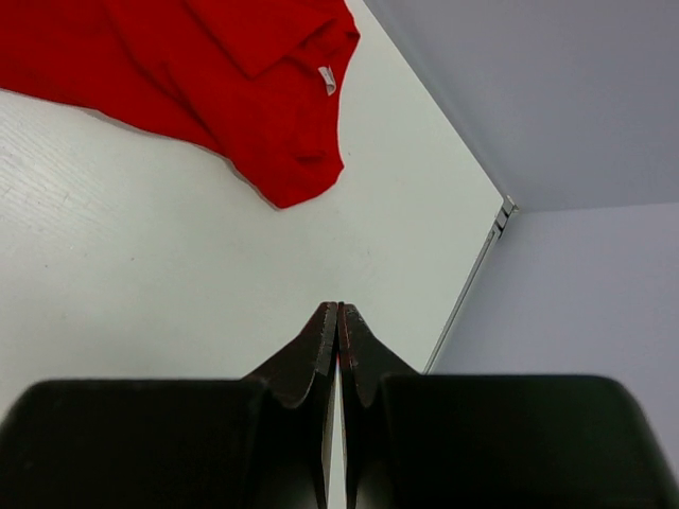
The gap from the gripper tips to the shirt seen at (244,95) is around three hundred twenty-nine millimetres.
